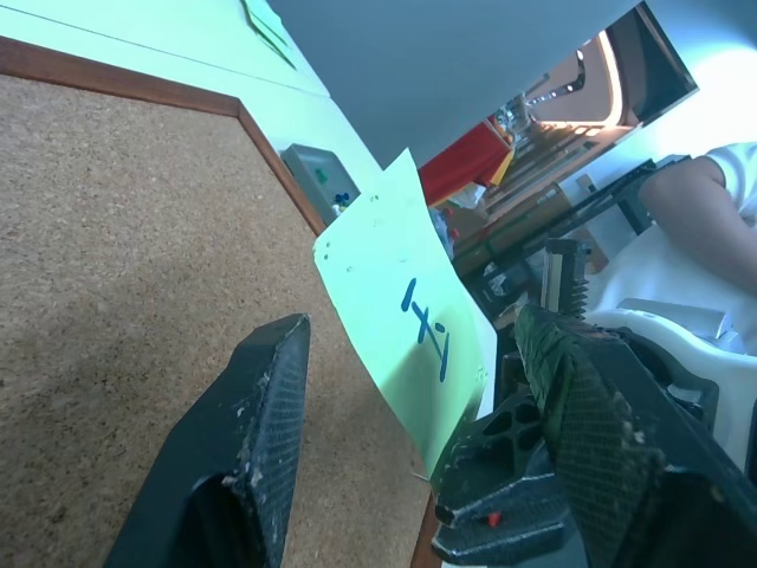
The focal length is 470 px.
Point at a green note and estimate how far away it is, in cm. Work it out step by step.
Position in the image: (424, 342)
Edge pixels: (357, 198), (461, 418)
Size in pixels = √((461 - 357)² + (418 - 198)²) = 243 px
True size ≈ 6.2 cm
Distance = focal length · true size / size in pixels = 470 · 6.2 / 243 = 12.0 cm
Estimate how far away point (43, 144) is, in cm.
16.6
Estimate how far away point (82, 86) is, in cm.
19.9
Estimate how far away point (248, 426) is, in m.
0.06
